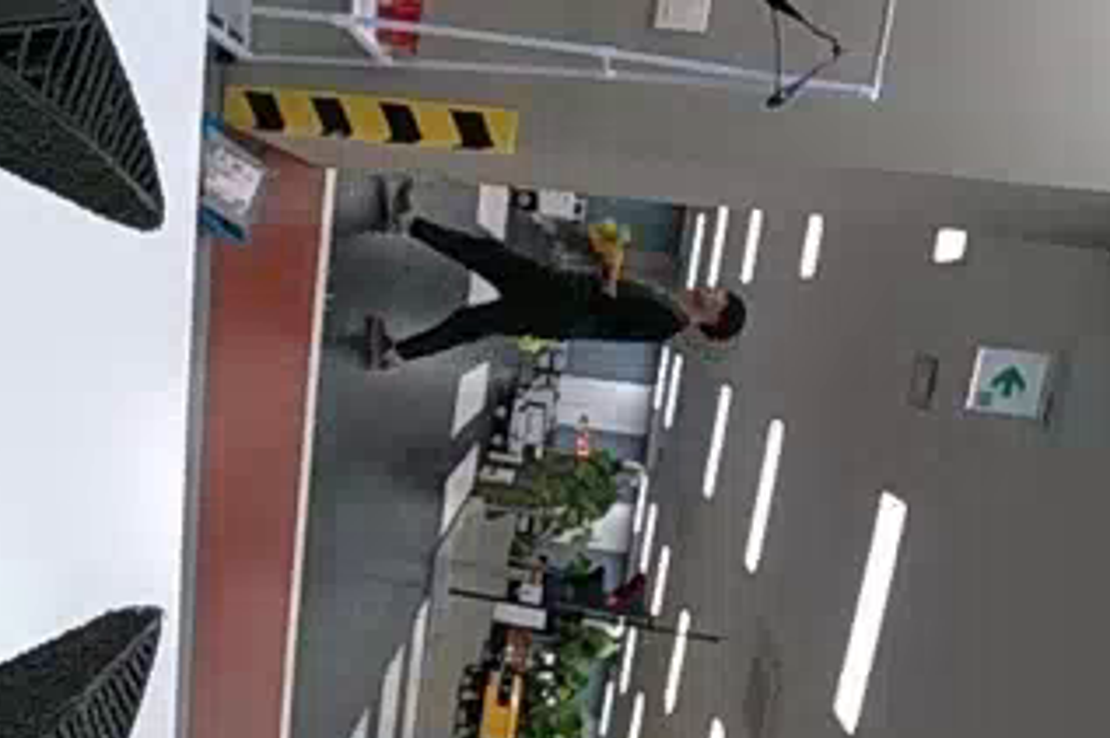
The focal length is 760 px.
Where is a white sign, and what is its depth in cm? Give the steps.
Position in the image: (1006, 389)
Endpoints: (973, 377), (1046, 387)
Size in the image = √((1046 − 973)² + (387 − 377)²) = 74 px
Physical size ≈ 23.8 cm
Depth = focal length × physical size / size in the image = 760 × 23.8 / 74 = 244.4 cm
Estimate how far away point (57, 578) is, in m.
0.377
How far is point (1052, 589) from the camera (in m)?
2.492
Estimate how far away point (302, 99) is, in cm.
197.8
